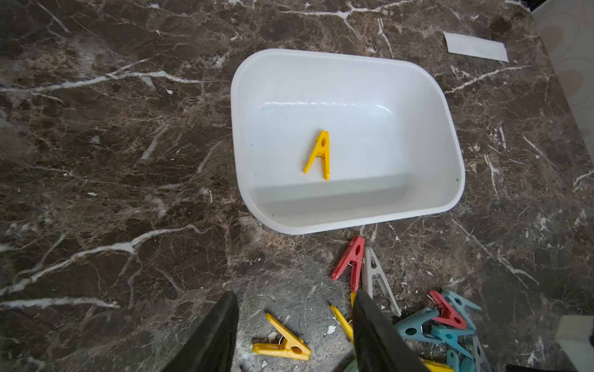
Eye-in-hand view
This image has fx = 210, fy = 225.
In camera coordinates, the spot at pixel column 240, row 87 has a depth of 19 cm.
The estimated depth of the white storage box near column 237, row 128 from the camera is 17 cm.
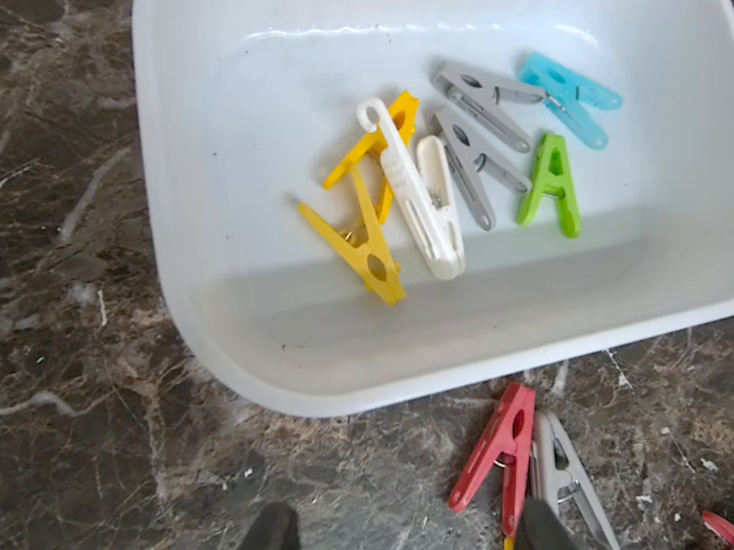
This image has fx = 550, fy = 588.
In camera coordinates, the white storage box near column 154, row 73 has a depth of 16 cm.
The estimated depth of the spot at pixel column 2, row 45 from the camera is 22 cm.
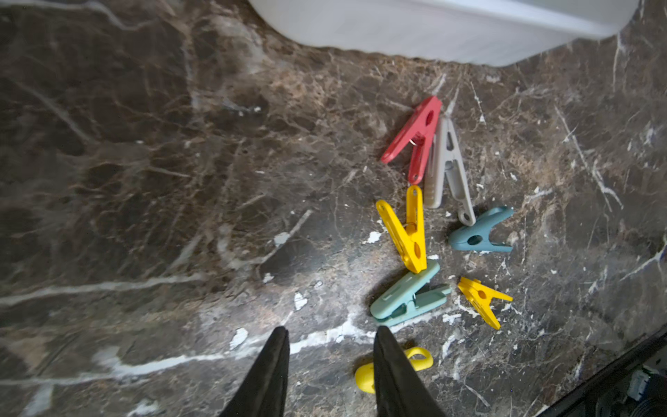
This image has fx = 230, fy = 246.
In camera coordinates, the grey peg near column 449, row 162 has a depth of 17 cm.
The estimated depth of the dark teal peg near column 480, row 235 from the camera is 18 cm.
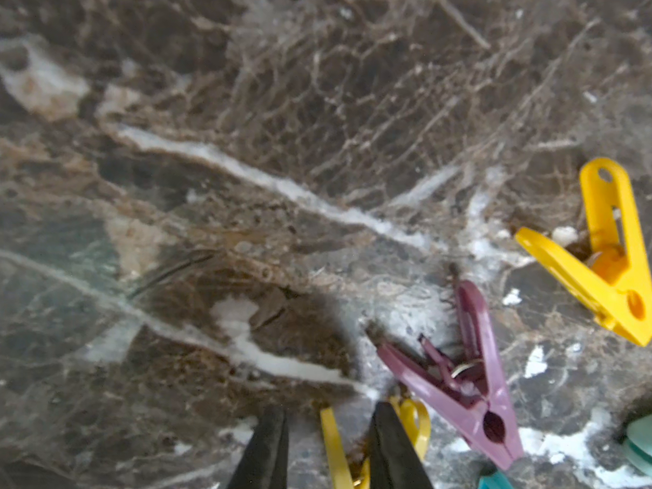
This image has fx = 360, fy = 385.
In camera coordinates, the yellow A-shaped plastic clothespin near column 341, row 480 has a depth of 10 cm.
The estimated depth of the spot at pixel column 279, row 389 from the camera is 10 cm.
